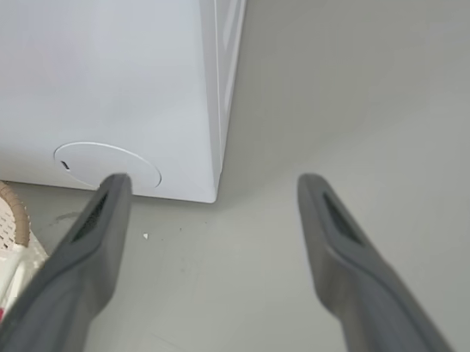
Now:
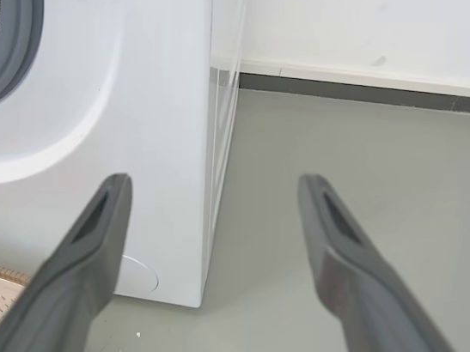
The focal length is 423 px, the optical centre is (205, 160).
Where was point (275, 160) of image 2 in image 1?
[300, 26]
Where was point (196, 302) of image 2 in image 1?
[210, 197]
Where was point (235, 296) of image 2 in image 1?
[257, 189]
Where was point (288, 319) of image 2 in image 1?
hidden
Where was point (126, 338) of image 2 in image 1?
[131, 242]
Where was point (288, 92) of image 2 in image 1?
out of view
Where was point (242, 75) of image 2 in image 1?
out of view
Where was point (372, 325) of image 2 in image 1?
on the gripper
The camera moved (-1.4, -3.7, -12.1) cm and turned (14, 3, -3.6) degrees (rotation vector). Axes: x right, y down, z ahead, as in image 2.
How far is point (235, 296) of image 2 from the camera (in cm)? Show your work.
Match in image 1: (257, 189)
Lens distortion: small
Corrected for the turn = (257, 189) rotated by (-14, -3, 3.6) degrees = (231, 299)
Parallax in x = 231 - 235 = -4 px, too small to triangulate
Depth ≈ 63.0 cm
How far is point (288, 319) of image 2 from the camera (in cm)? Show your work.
Match in image 1: hidden, so can't triangulate
Depth ≈ 60.6 cm
